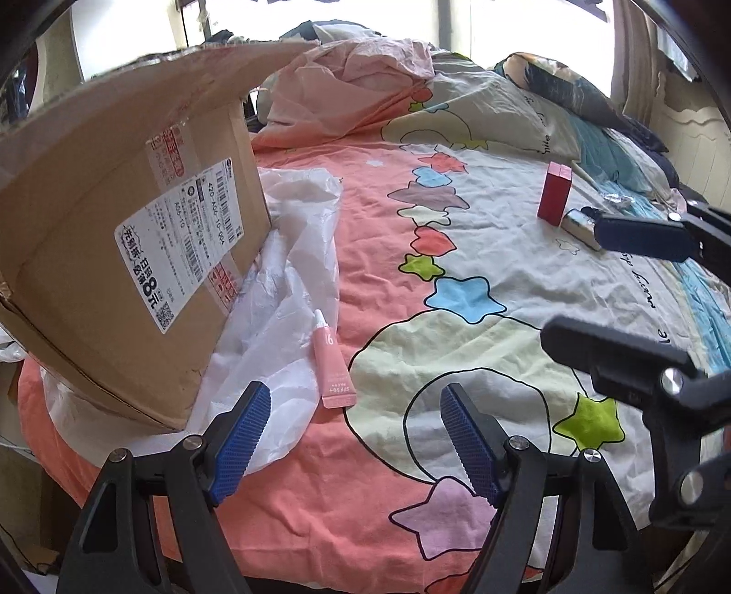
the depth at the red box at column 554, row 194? about 25.9 cm
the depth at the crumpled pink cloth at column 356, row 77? about 40.7 cm
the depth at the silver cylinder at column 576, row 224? about 25.9 cm
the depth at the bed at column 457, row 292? about 22.5 cm
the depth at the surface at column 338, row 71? about 39.1 cm
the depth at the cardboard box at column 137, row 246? about 11.3 cm
